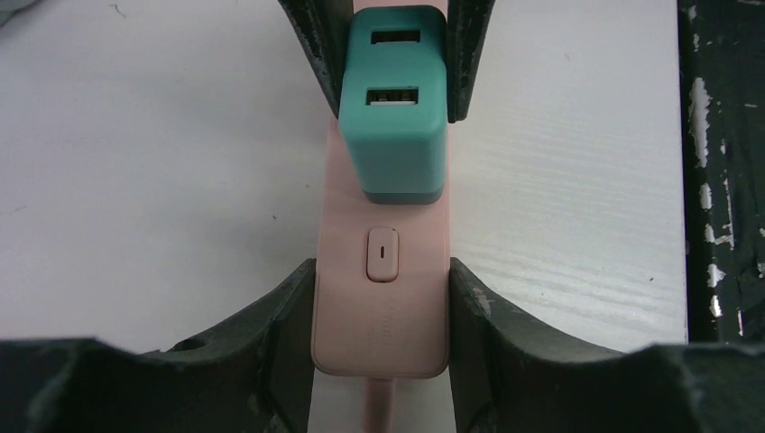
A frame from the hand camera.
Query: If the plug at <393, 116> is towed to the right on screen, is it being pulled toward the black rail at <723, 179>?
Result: yes
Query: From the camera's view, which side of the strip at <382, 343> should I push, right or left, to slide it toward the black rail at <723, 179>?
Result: left
